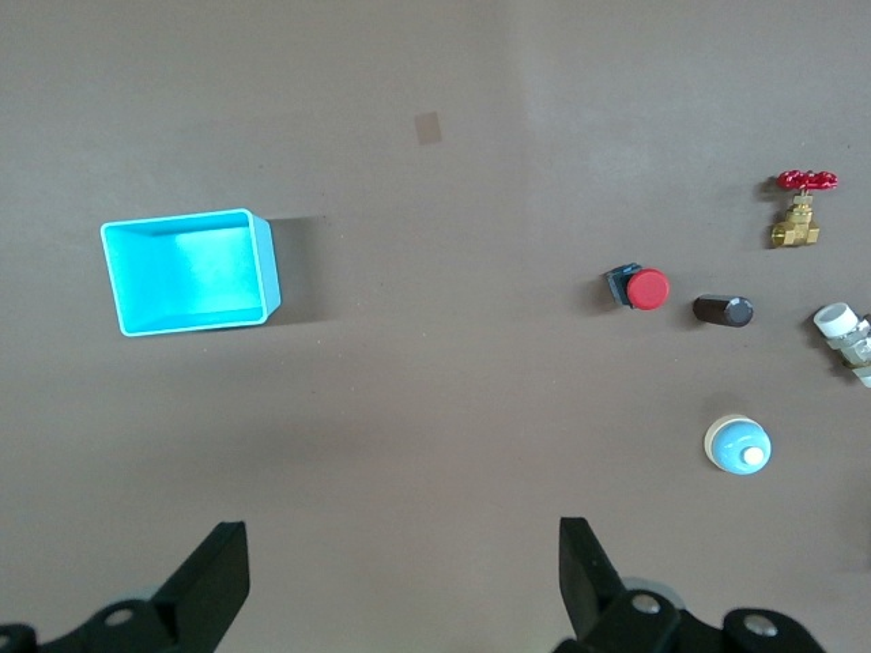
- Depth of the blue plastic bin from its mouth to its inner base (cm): 7 cm
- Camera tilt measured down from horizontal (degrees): 81 degrees
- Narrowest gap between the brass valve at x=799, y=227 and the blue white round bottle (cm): 18 cm
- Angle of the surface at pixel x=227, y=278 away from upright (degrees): 90 degrees
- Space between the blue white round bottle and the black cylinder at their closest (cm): 11 cm
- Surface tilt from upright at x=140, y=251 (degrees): 8 degrees
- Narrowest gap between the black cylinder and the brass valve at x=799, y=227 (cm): 8 cm
